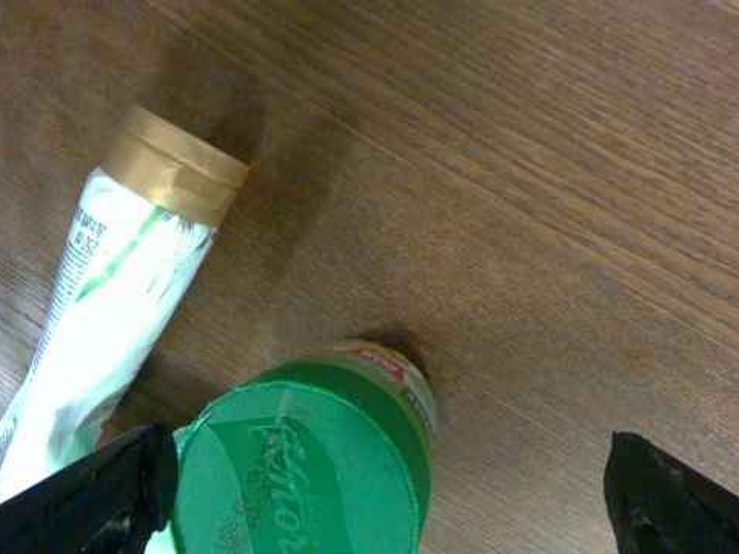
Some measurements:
Q1. What's the z-distance of pixel (270, 316) from the camera, in metres?
A1. 0.212

Q2. Pixel (672, 353) — depth, in metres?
A2. 0.182

Q3. how far apart pixel (573, 222) and pixel (270, 316)
I need it in metres.
A3. 0.127

Q4. Please compute the straight-line distance between pixel (531, 420) and pixel (334, 305). I need it in metres.
A4. 0.090

Q5. camera to pixel (573, 222) distance pls
I need it in metres.
A5. 0.189

Q6. For this image, determine the depth of pixel (171, 179). I need it in metres.
A6. 0.168

